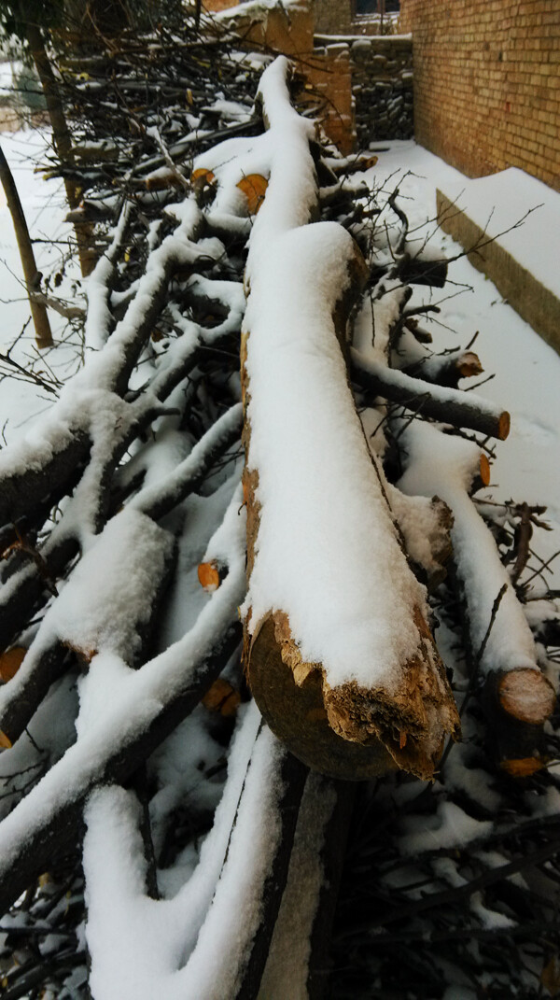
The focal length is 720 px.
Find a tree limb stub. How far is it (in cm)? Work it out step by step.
Pixel: (431, 398)
Edges: (353, 368), (509, 428)
Span in the image = √((509 - 353)² + (428 - 368)²) = 167 px
Actual span ≈ 37.8 cm
Depth = focal length × actual span / span in the image = 720 × 37.8 / 167 = 163.0 cm
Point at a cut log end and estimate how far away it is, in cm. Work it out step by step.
Pixel: (351, 710)
Edges: (247, 674), (455, 736)
Span in the image = √((455 - 247)² + (736 - 674)²) = 217 px
Actual span ≈ 26.3 cm
Depth = focal length × actual span / span in the image = 720 × 26.3 / 217 = 87.3 cm
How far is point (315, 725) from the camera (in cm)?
96.5
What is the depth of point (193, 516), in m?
1.619
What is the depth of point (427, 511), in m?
1.264
